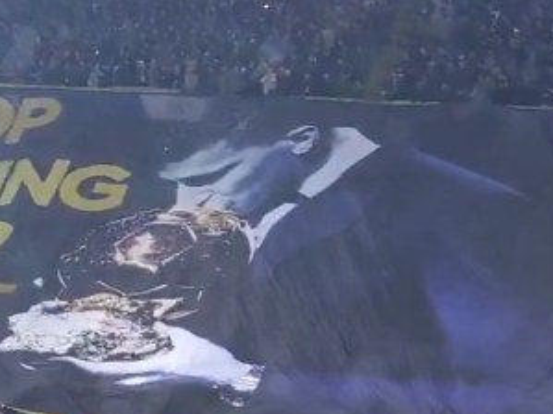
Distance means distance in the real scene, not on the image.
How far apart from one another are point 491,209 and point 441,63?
4.96m

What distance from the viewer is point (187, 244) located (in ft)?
83.0

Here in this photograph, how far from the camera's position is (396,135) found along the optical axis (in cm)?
2653

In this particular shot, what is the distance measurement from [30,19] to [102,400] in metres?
14.7

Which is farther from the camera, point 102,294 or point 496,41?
point 496,41

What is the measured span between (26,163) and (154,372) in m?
7.93

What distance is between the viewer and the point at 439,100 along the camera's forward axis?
27.4 meters

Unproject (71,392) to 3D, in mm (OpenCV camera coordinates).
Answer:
(-3822, 3469, 22345)

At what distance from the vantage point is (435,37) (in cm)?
2981

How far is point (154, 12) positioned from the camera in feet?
107

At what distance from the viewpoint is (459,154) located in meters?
25.9

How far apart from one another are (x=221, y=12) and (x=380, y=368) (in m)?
13.3

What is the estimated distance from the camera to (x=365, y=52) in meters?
29.7

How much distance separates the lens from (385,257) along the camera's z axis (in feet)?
79.6

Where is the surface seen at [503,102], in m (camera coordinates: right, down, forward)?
(4.73, -2.17, 26.95)

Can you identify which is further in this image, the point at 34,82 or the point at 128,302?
the point at 34,82

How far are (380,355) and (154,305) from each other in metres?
4.66

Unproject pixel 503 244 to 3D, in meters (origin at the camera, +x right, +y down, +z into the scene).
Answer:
(4.30, 0.76, 24.21)

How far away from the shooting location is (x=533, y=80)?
89.6 ft

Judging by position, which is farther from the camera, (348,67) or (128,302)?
(348,67)

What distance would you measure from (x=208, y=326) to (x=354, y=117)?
20.5 feet
